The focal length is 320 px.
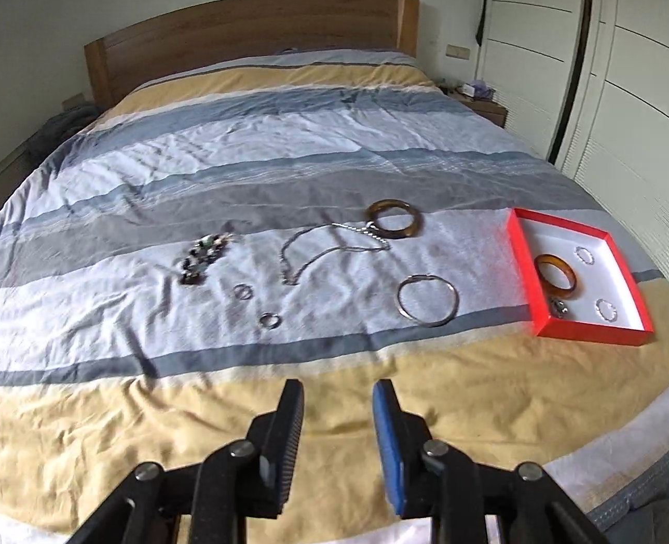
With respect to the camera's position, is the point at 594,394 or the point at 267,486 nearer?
the point at 267,486

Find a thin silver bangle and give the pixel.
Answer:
(427, 301)

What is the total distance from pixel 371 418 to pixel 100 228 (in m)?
0.534

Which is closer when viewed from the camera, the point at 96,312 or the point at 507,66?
the point at 96,312

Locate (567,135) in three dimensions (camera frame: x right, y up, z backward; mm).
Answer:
(1131, 708, -1155)

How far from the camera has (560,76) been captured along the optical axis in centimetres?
103.9

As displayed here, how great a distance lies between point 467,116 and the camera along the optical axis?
91.4 centimetres

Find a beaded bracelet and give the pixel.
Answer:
(203, 259)

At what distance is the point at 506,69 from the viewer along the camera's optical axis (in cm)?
140.9

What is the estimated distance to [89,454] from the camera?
19.4 centimetres

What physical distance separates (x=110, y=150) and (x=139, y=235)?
2.056ft

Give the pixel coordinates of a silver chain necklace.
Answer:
[322,254]

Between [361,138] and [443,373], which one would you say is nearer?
[443,373]

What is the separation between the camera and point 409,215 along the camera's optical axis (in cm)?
44.8

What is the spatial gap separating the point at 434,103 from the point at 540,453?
3.725ft

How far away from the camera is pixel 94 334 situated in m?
0.293

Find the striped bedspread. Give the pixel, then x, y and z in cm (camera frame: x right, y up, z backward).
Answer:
(135, 453), at (-17.7, -15.2, -20.4)

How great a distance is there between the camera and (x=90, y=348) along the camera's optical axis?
28.1cm

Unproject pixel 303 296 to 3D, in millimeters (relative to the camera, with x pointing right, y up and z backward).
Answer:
(-33, -26, -345)

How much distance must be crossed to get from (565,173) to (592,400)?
1469 mm

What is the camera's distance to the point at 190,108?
3.209 ft
